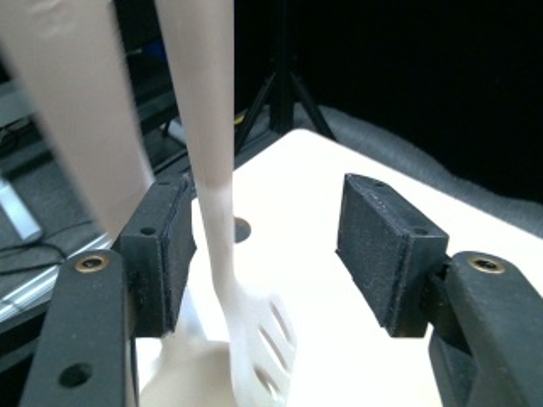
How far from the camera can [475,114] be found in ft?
4.040

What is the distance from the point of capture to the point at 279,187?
1.848ft

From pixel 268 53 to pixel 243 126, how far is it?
310mm

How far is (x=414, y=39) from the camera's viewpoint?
1.222 metres

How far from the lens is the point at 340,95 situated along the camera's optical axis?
1564 millimetres

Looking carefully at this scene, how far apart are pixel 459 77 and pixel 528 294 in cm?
131.9

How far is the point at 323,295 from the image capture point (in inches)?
17.14

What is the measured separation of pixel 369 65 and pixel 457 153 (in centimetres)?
44.7

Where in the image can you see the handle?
[218,170]

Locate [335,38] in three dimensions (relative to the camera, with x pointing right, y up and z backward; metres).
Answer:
(0.238, 0.626, -1.409)

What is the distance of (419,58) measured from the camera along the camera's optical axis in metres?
1.245

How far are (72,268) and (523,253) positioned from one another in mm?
546

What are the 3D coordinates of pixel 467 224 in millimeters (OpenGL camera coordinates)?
(262, -29, -515)

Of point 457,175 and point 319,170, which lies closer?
point 319,170

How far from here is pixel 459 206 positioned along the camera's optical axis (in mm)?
540

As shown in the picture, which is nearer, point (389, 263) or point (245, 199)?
point (389, 263)

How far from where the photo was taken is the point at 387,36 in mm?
1273

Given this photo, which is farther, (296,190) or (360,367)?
(296,190)
